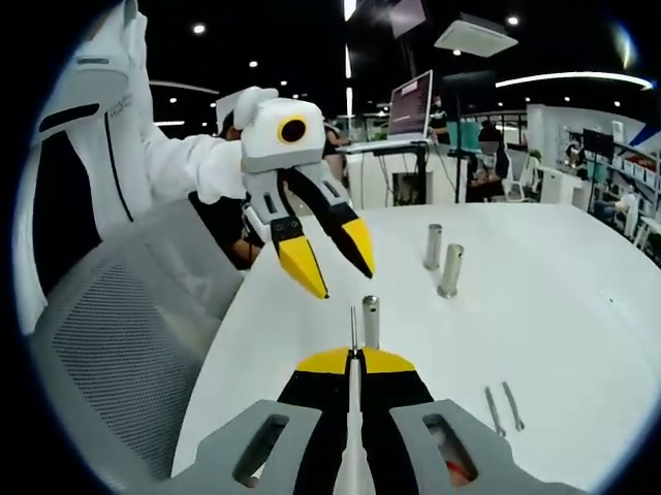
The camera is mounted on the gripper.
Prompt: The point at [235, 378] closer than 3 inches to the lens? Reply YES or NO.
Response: NO

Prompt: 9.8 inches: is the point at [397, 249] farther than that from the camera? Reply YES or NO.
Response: YES

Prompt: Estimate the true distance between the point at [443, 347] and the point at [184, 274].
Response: 12.6 inches

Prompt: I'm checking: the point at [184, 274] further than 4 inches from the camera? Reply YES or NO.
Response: YES

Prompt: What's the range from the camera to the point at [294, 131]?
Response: 6.4 inches

